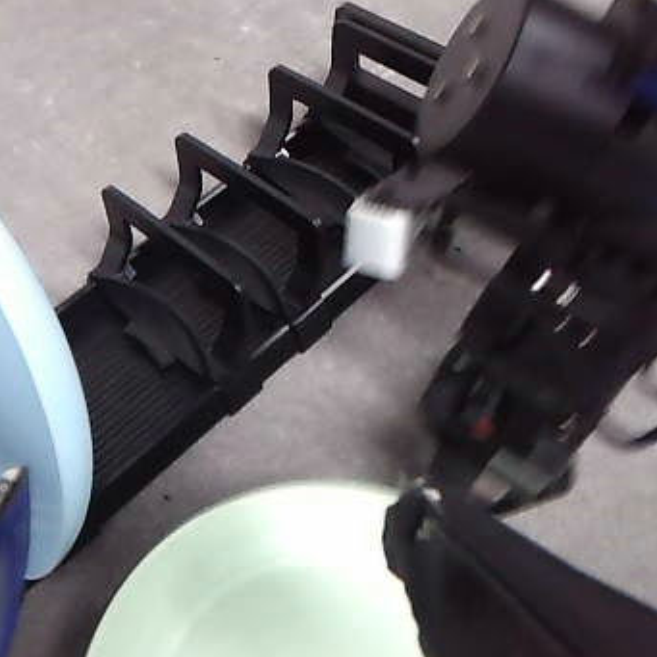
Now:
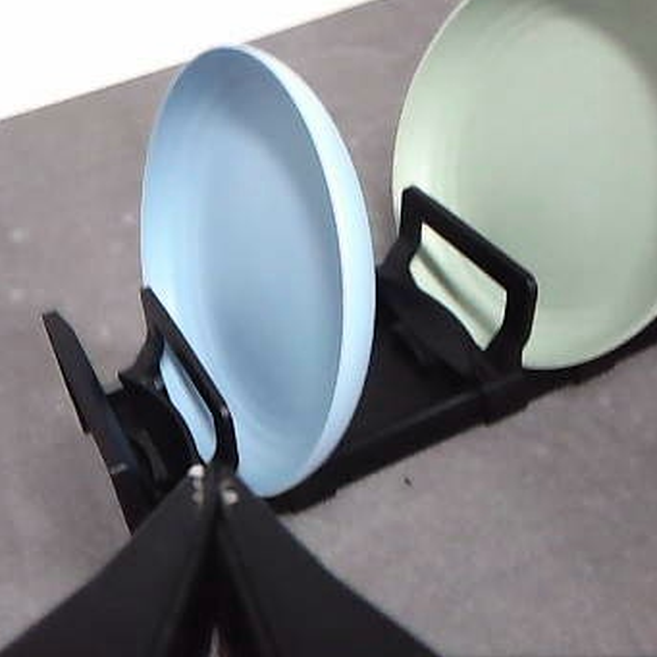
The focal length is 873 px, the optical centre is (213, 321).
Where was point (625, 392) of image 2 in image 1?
[345, 351]
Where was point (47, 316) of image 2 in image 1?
out of view
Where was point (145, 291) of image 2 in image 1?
out of view
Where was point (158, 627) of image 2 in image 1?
on the gripper
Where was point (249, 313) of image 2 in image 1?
out of view
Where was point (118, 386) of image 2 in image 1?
out of view
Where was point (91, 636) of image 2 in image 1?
on the gripper
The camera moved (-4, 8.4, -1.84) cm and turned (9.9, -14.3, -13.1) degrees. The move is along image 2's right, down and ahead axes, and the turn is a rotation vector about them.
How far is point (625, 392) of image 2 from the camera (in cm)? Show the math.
Same point in image 1: (345, 351)
Lens distortion: small
Corrected for the turn = (345, 351) rotated by (-9.9, 14.3, 13.1) degrees = (557, 571)
Shift in y = 571 - 392 = 179 px
Pixels from centre = 571 - 321 = 250 px
Depth = (focal length * move down - pixels from centre * move ahead) / shift = (873 * 8.4 - 250 * (-1.84)) / 179 = (7333.2 - (-460)) / 179 = 7793.2 / 179 = 43.5 cm
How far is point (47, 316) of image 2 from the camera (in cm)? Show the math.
Same point in image 1: out of view, so can't triangulate
Estimated depth ~ 43.1 cm
